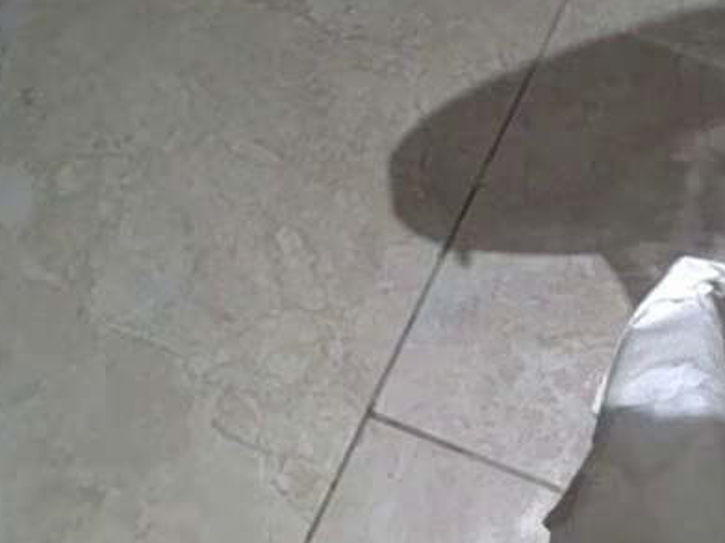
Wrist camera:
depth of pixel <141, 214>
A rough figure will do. 77 centimeters
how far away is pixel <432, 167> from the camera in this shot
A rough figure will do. 75 centimeters
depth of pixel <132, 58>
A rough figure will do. 81 centimeters
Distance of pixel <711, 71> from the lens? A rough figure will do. 74 centimeters
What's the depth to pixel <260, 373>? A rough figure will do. 71 centimeters
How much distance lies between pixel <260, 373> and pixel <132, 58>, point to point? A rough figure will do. 22 centimeters
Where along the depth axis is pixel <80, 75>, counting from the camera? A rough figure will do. 81 centimeters
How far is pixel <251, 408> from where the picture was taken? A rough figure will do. 71 centimeters
